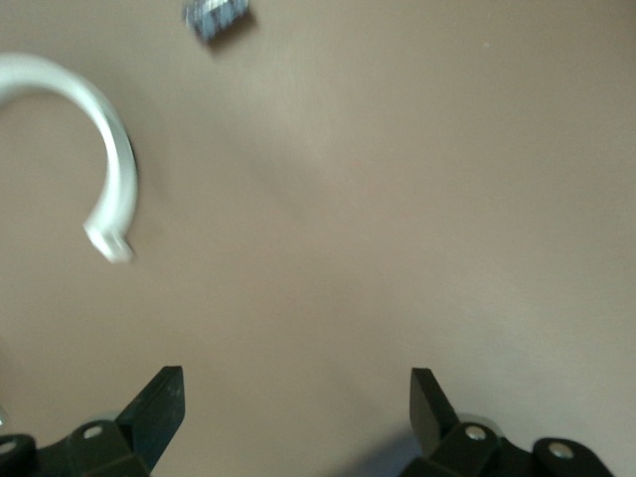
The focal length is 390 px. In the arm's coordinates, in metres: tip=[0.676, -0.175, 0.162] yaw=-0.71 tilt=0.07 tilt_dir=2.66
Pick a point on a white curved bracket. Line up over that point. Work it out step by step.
White curved bracket: at (25, 74)
Spot straight below the gripper: (322, 295)
Gap right in the image ~ -0.236 m
Gap up in the image ~ 0.187 m
Image right, in the arm's axes = (cos(yaw), sin(yaw)) = (cos(-0.71), sin(-0.71)) = (0.758, -0.652)
Image up, in the arm's axes = (-sin(yaw), cos(yaw)) = (0.652, 0.758)
Move = gap right * image right + gap up * image up = -0.236 * (0.758, -0.652) + 0.187 * (0.652, 0.758) = (-0.057, 0.296) m
Goal = tip + move = (0.676, -0.175) + (-0.057, 0.296) = (0.619, 0.121) m
Length of the move = sqrt((-0.057)**2 + 0.296**2) = 0.301 m
Lined up to begin with (within 0.02 m)? 0.301 >= 0.02, so no
